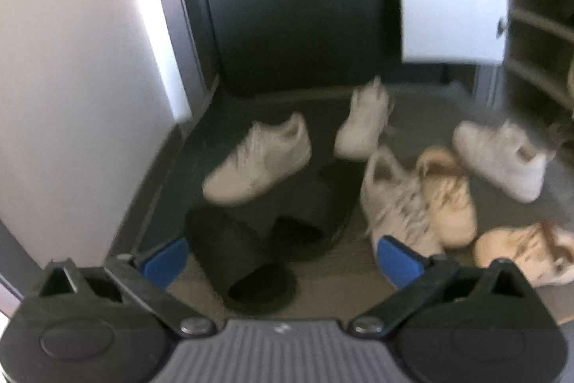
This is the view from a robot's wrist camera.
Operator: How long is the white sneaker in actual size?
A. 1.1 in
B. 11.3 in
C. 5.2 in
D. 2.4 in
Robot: B.
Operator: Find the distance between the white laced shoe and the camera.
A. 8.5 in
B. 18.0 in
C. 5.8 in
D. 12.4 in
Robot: B.
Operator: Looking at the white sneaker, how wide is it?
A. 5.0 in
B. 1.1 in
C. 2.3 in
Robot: A.
